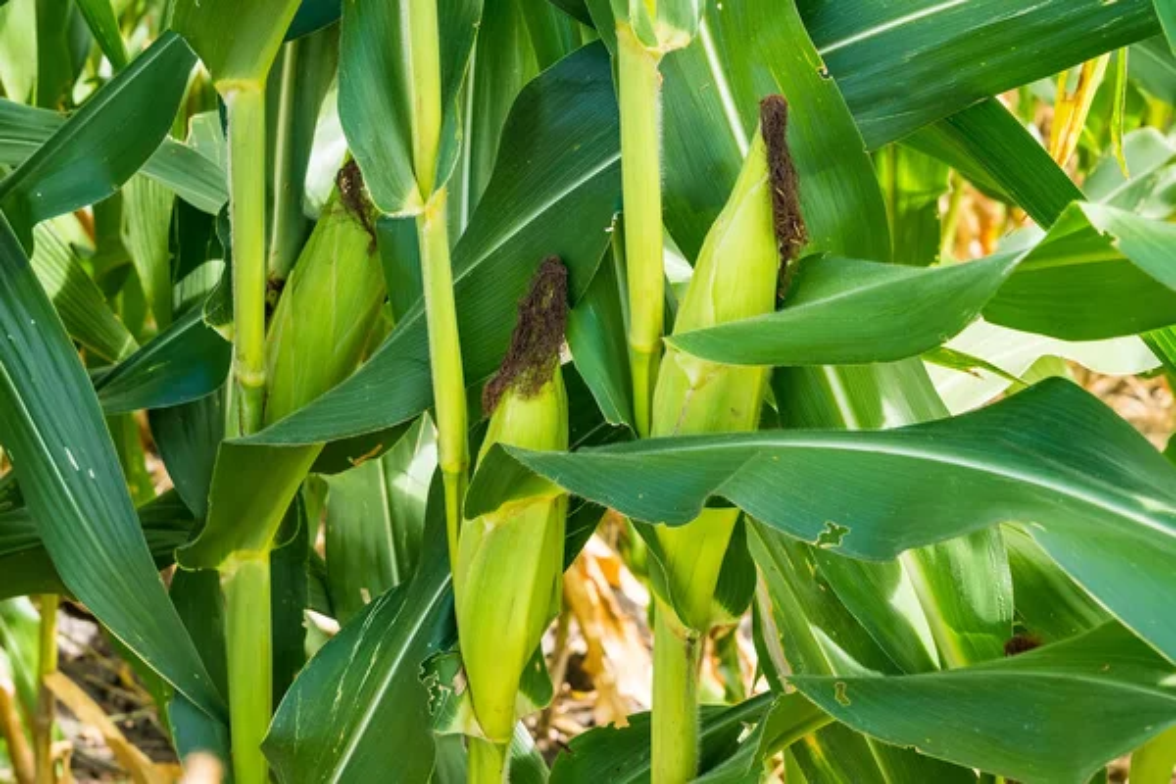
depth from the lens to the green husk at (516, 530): 1.21 m
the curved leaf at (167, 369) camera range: 1.47 m
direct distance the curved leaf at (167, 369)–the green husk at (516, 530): 0.37 m
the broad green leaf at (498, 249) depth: 1.33 m
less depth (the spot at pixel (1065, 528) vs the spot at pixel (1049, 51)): the spot at pixel (1065, 528)
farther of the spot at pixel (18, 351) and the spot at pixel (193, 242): the spot at pixel (193, 242)
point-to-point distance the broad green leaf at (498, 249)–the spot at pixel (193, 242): 0.38 m
